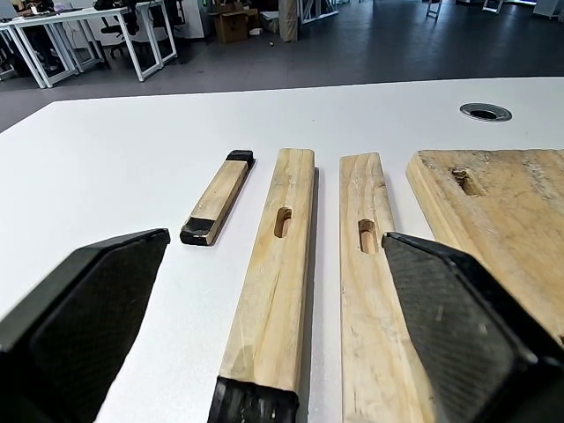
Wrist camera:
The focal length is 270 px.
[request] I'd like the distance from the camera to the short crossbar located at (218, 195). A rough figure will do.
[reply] About 0.23 m.
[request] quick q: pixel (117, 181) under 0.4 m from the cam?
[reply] Yep
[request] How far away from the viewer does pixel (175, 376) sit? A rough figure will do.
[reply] Roughly 0.14 m from the viewpoint.
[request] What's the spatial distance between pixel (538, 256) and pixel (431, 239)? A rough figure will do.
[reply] Around 0.06 m, point to point.
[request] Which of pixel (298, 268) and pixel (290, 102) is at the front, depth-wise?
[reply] Pixel (298, 268) is nearer.
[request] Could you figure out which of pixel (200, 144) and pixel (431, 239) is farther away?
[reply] Pixel (200, 144), it's more distant.
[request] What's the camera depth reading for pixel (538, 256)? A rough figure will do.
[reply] Close to 0.15 m.
